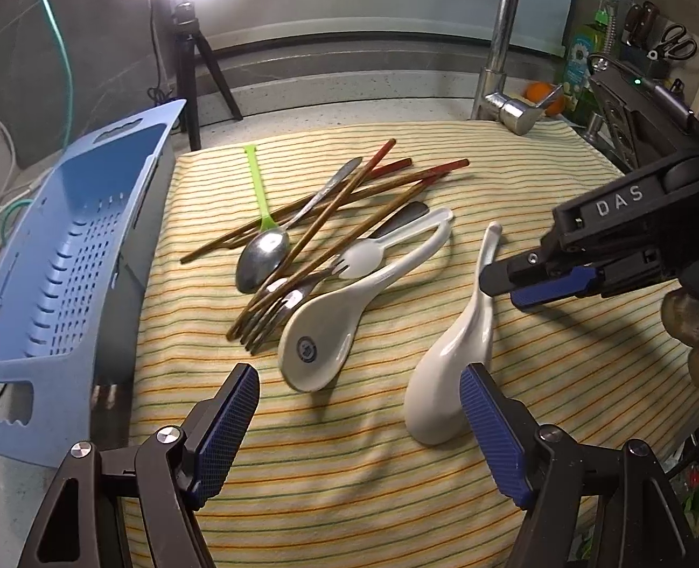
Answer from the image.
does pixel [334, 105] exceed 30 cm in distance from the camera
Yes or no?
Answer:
Yes.
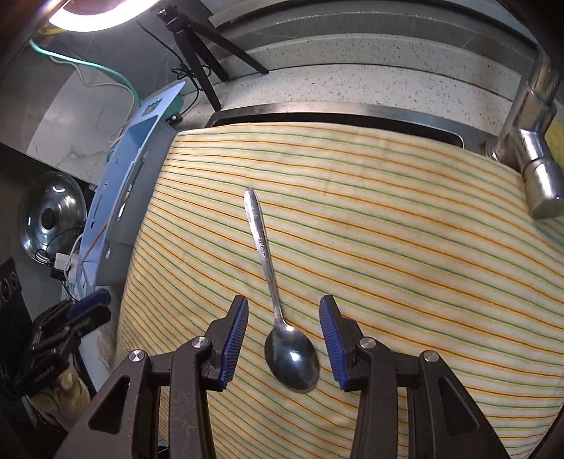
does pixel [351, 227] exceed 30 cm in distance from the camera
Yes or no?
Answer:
No.
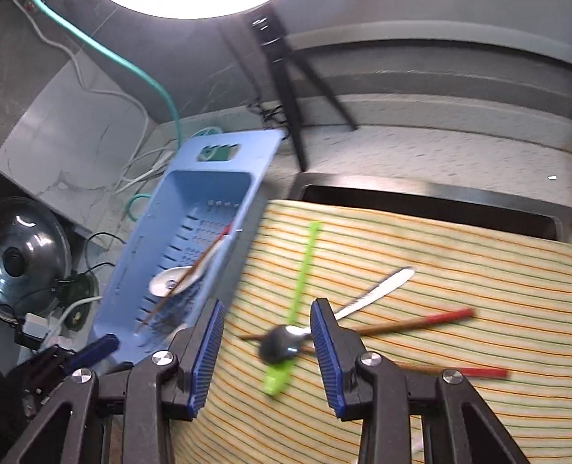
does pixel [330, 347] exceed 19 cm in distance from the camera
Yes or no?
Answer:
No.
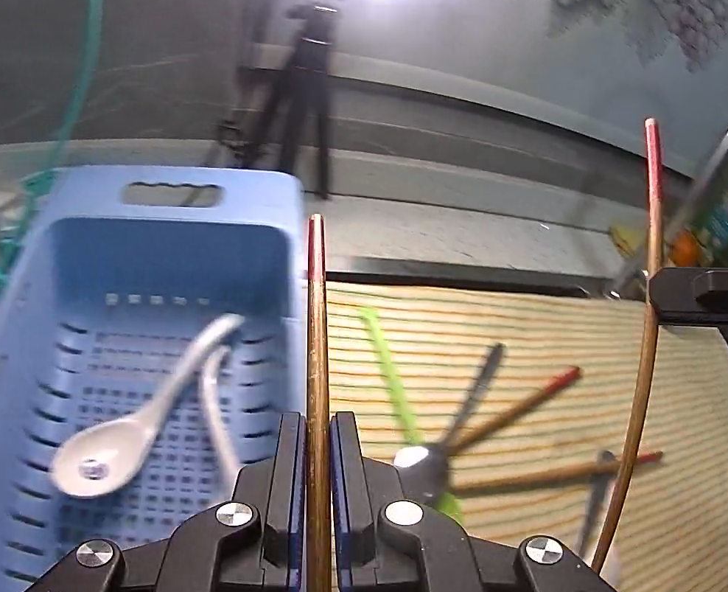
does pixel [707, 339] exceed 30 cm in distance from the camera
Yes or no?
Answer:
Yes.
